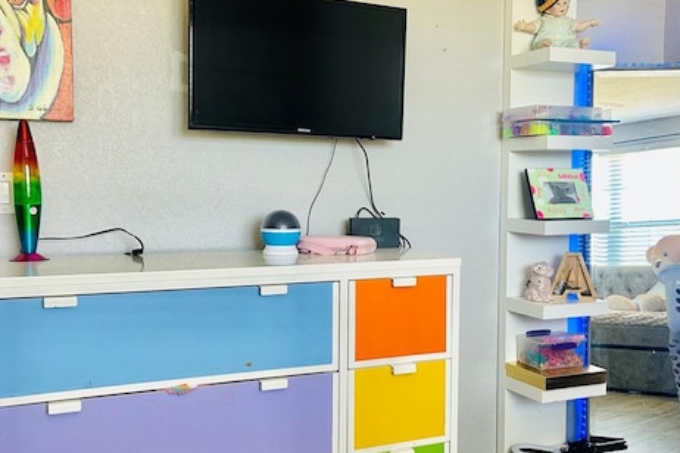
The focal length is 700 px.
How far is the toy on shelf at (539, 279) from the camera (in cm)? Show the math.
Opposite edges: (539, 262), (539, 301)
True size: about 14.5 cm
Size in pixels = 301 - 262 = 39 px
Depth = focal length * true size / size in pixels = 700 * 14.5 / 39 = 260.3 cm
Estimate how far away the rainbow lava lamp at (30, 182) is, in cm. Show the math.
Opposite edges: (26, 120), (29, 262)
True size: about 38.9 cm
Size in pixels = sqrt((29 - 26)^2 + (262 - 120)^2) = 142 px
Depth = focal length * true size / size in pixels = 700 * 38.9 / 142 = 191.8 cm
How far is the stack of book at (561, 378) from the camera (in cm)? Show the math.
Opposite edges: (505, 374), (607, 379)
True size: about 36.8 cm
Size in pixels = sqrt((607 - 505)^2 + (379 - 374)^2) = 102 px
Depth = focal length * true size / size in pixels = 700 * 36.8 / 102 = 252.5 cm
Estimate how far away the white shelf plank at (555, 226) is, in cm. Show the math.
Opposite edges: (502, 226), (609, 228)
True size: about 38.5 cm
Size in pixels = sqrt((609 - 502)^2 + (228 - 226)^2) = 107 px
Depth = focal length * true size / size in pixels = 700 * 38.5 / 107 = 251.9 cm
